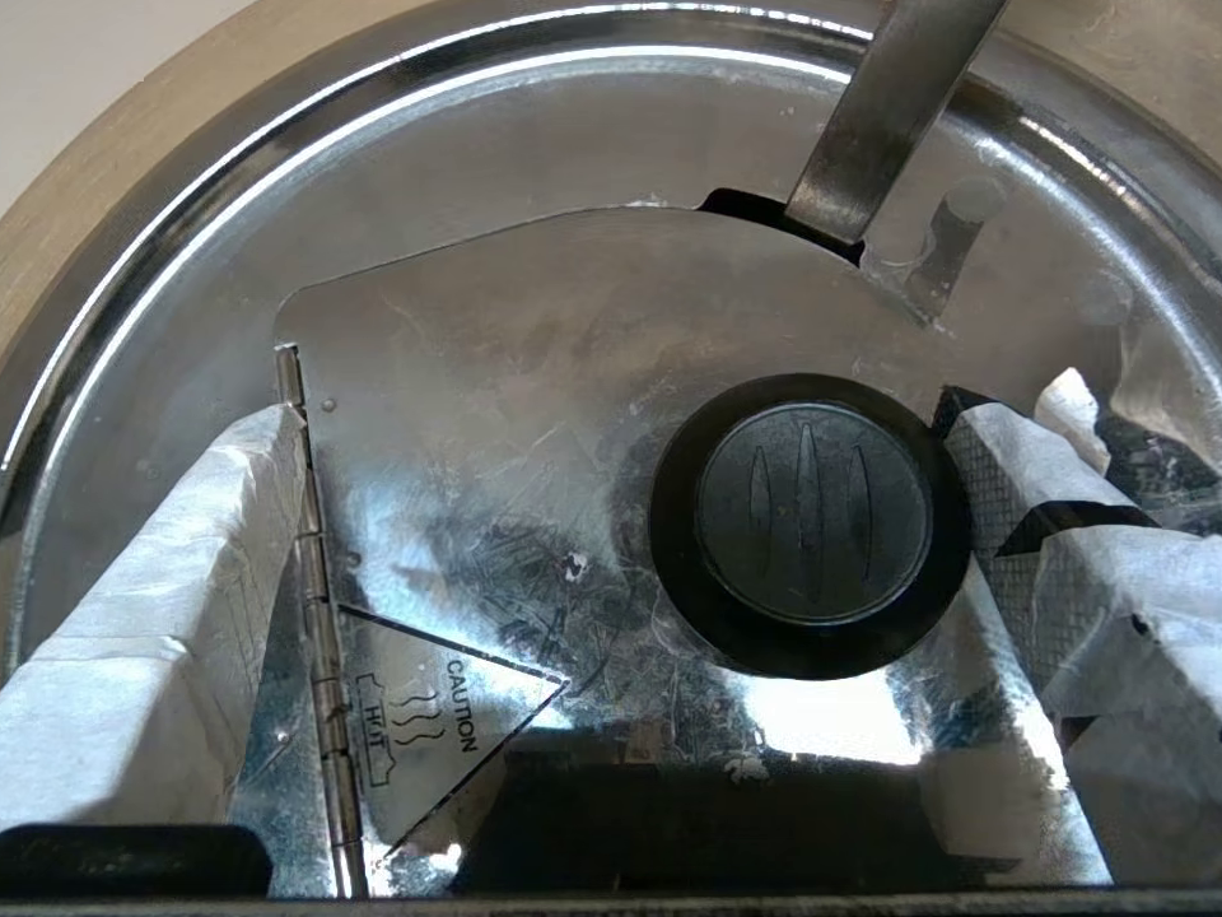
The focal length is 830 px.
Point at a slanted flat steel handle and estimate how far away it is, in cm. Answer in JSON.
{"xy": [882, 115], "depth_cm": 13.0}
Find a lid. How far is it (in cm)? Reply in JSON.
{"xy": [525, 420], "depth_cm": 13.7}
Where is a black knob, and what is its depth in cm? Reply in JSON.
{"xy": [810, 524], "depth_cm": 11.0}
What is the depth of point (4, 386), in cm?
16.0
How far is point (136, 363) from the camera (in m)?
0.160
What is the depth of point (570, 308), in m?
0.148
